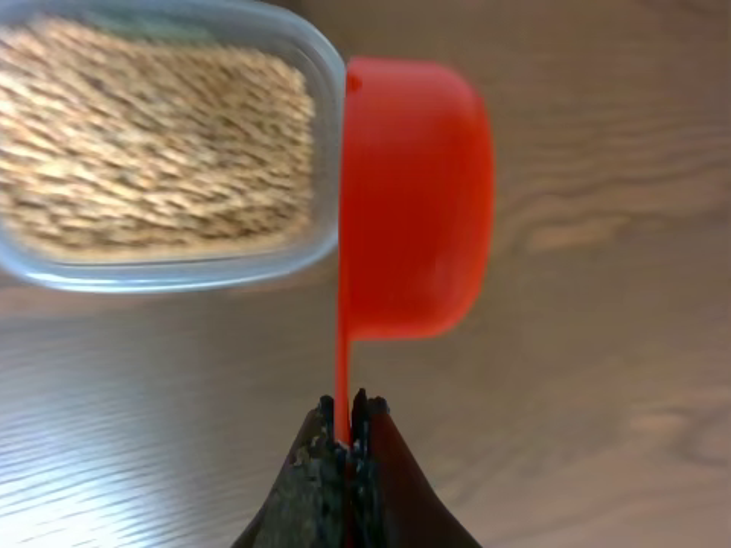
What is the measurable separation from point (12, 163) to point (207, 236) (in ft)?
0.26

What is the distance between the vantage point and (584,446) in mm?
423

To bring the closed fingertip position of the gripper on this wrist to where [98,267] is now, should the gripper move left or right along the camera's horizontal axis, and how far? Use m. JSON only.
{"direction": "left", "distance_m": 0.100}

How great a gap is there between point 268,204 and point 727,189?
1.554ft

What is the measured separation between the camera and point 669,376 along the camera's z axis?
0.47m

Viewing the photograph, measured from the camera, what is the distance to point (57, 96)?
0.19 meters

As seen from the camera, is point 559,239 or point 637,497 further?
point 637,497

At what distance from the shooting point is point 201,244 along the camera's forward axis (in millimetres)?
221

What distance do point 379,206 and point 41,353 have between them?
22.5 cm

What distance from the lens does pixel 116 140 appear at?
7.91 inches

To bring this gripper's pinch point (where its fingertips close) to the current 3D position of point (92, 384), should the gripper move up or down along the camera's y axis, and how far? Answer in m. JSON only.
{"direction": "down", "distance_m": 0.023}

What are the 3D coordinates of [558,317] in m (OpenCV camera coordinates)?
(0.151, 0.034, 0.401)

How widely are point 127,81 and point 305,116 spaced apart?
8.0cm

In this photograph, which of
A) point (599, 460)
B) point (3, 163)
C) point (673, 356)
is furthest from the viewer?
point (673, 356)

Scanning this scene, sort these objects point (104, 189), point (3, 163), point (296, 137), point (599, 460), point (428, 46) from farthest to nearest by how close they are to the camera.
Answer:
point (599, 460) → point (428, 46) → point (296, 137) → point (104, 189) → point (3, 163)

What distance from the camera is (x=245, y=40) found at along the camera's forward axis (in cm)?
21.7

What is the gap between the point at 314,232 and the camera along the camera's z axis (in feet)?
0.77

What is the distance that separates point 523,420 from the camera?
389 millimetres

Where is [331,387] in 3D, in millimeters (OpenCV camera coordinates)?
(-22, 72, 312)

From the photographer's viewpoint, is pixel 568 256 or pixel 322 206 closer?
pixel 322 206

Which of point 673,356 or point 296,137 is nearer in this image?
point 296,137

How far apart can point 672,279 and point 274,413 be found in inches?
15.04

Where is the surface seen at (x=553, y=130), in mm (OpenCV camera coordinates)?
(144, -111, 390)

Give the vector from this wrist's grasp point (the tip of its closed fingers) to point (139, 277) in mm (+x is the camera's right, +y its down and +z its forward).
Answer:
(-86, -33, 101)

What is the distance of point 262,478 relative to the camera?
294 millimetres

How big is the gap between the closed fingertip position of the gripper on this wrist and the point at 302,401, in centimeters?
21.6

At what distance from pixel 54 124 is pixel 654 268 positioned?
1.526 ft
